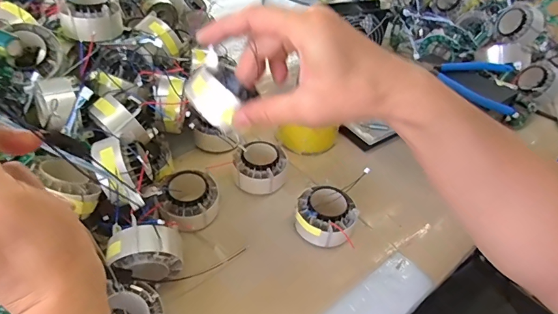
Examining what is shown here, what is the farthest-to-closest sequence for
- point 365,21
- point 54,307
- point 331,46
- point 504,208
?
point 365,21
point 504,208
point 331,46
point 54,307

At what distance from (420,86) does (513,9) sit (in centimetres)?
51.5

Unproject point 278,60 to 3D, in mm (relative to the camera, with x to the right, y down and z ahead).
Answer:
(0, -82, 333)

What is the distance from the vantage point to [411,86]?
27.7cm

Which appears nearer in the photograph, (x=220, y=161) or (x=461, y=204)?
(x=461, y=204)

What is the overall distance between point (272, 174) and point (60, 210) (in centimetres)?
26.4

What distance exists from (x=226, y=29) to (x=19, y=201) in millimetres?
175

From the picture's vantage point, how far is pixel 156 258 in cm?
34.7

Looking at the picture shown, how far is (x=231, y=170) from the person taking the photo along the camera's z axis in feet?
1.618

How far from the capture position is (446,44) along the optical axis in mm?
645

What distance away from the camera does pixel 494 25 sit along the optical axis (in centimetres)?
68.3

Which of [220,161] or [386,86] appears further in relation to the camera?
[220,161]

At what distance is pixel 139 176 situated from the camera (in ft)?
1.203

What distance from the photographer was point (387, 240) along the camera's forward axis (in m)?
0.445

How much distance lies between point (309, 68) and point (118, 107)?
22.9cm

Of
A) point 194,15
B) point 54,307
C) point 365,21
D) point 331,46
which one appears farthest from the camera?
point 194,15

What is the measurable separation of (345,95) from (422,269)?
0.252 metres

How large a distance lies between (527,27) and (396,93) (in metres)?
0.510

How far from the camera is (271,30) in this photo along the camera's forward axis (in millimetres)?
278

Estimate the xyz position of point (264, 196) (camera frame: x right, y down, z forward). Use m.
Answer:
(-0.018, 0.047, 0.472)

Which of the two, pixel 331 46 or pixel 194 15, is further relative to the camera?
pixel 194 15

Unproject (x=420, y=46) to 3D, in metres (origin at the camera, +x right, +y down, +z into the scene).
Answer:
(0.243, -0.190, 0.677)

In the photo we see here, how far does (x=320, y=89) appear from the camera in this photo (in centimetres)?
27.1
